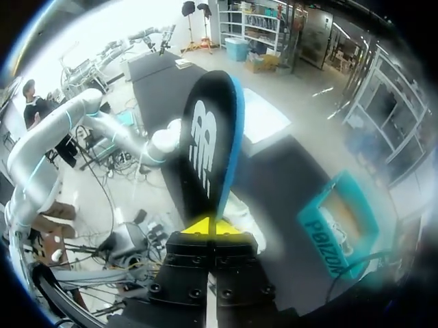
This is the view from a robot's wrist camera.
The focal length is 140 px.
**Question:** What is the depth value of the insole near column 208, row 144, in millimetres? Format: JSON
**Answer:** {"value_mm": 120}

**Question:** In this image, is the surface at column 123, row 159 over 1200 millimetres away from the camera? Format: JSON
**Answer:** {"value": true}

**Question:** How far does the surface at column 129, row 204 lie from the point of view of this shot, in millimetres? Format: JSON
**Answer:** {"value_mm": 1343}

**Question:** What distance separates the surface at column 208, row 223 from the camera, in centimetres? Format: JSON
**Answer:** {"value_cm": 11.0}

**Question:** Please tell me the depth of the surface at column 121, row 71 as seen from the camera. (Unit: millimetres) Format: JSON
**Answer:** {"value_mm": 3117}

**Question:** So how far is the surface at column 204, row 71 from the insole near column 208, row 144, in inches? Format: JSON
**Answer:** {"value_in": 53.0}

